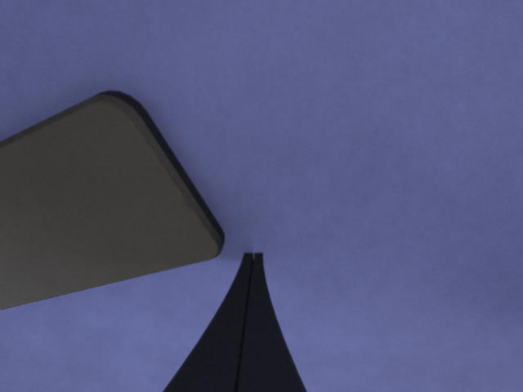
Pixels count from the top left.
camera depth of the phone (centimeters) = 10.8
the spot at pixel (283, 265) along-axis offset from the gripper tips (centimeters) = 0.5
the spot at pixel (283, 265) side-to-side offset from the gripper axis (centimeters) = right by 1.3
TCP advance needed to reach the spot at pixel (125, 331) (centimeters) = 0.5
